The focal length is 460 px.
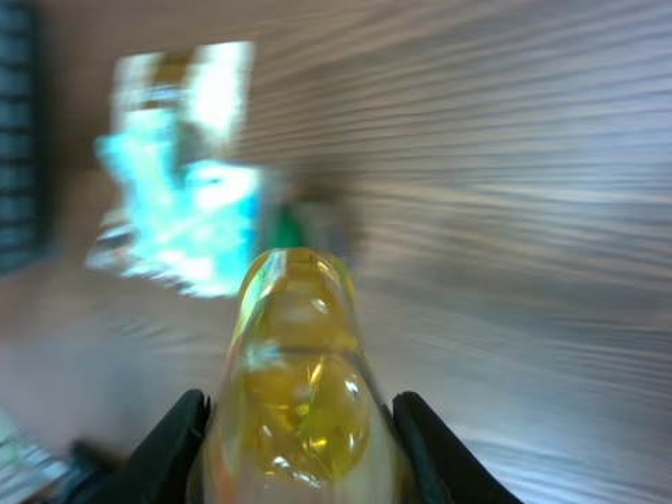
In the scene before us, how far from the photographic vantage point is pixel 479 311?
303mm

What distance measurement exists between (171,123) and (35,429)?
58.2 centimetres

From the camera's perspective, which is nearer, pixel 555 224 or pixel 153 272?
pixel 555 224

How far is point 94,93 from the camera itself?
20.03 inches

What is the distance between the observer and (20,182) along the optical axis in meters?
0.530

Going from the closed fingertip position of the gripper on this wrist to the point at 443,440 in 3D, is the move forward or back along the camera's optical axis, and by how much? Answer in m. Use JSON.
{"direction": "back", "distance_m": 0.021}

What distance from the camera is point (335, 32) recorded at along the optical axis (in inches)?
13.34

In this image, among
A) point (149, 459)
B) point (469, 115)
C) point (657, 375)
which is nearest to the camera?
point (149, 459)

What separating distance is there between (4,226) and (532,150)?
57.0 centimetres

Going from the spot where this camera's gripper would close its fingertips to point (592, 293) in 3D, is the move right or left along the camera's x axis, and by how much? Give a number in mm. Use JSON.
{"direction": "right", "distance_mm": 153}

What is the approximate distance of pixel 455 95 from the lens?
0.976 feet

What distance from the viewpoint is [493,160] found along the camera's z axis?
289mm

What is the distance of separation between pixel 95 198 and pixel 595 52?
51.1cm

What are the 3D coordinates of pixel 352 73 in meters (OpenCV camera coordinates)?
(0.012, -0.132, 0.335)

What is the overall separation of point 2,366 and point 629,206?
88.0 centimetres

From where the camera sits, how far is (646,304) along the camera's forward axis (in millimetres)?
255

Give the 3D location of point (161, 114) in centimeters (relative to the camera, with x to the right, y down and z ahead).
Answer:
(-15.2, -12.0, 38.8)

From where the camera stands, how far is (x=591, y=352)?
27.1 cm

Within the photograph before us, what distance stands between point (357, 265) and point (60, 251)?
44.8cm

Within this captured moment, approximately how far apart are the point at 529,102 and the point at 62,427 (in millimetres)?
708

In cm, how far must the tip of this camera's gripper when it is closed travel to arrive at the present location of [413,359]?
24.8

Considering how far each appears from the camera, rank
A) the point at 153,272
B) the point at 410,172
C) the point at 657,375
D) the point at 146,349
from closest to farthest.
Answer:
the point at 657,375 < the point at 410,172 < the point at 153,272 < the point at 146,349

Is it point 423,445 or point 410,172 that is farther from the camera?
point 410,172

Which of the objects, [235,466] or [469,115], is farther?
[469,115]

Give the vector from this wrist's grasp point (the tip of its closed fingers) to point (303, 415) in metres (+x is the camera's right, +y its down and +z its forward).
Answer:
(-0.002, -0.002, -0.004)

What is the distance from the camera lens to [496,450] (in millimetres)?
306

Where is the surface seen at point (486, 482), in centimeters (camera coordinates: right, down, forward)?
(2.0, 3.1, 6.2)
